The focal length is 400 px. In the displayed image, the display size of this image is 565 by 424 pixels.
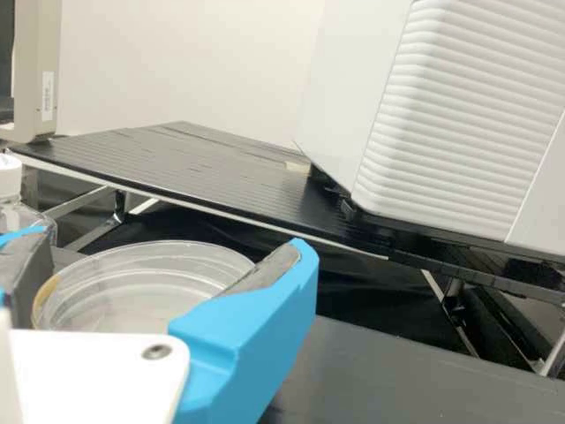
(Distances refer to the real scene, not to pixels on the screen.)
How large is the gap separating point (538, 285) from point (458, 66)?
0.765ft

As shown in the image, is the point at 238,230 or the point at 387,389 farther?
the point at 238,230

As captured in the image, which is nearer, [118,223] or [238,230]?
[118,223]

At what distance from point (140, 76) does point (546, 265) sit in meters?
0.95

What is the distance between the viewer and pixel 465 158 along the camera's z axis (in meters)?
0.31

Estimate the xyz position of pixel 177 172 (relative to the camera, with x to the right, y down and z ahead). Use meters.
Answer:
(-0.123, -0.046, 0.472)

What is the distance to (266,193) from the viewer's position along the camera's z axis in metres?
0.48

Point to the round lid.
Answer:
(150, 265)

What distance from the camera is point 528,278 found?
397 millimetres

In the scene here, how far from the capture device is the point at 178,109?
102.4 cm

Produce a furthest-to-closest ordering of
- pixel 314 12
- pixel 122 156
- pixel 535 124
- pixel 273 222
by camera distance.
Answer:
pixel 314 12 > pixel 122 156 > pixel 273 222 > pixel 535 124

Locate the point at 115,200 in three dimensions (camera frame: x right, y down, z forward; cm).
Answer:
(-29.2, -2.0, 69.9)

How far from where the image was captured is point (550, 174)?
1.046ft

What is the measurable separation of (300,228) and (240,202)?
0.229ft

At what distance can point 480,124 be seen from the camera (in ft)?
0.99

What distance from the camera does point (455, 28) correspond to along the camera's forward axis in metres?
0.28

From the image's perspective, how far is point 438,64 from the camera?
286 millimetres

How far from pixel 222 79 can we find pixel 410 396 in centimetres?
93.8
